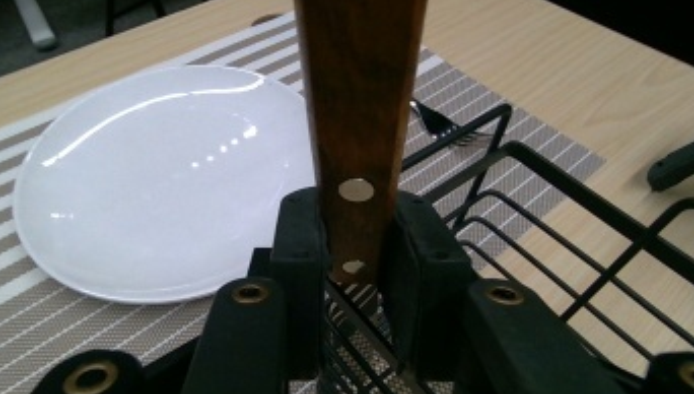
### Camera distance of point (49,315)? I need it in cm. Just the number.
22.7

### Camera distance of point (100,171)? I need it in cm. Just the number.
28.5

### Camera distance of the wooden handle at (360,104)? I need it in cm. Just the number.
6.6

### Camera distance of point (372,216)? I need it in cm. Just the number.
8.7

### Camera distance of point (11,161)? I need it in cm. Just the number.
29.3

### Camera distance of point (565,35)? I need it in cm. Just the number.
42.2

